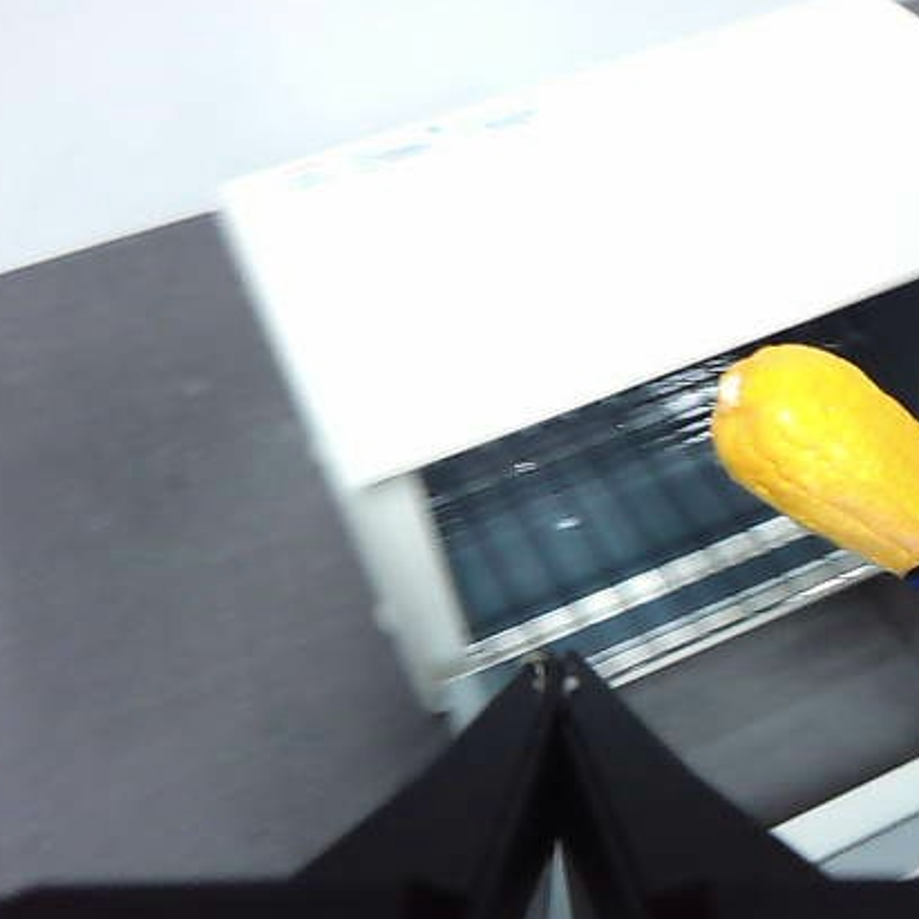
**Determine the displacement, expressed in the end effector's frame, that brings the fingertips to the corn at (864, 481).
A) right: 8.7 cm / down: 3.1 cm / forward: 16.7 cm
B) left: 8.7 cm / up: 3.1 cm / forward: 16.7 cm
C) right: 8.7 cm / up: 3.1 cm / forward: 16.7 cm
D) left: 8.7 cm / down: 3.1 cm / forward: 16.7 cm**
A

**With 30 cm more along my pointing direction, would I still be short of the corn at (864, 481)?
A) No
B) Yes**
A

